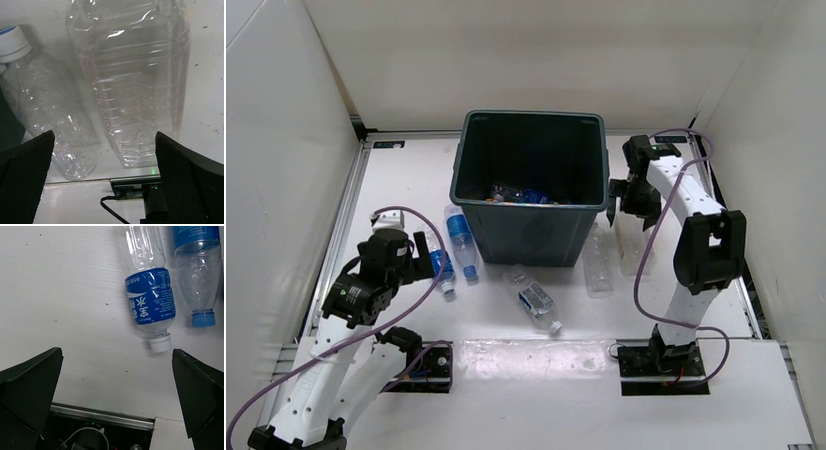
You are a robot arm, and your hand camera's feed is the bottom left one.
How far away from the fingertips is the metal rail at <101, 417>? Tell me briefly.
Around 0.224 m to the metal rail at <101, 417>.
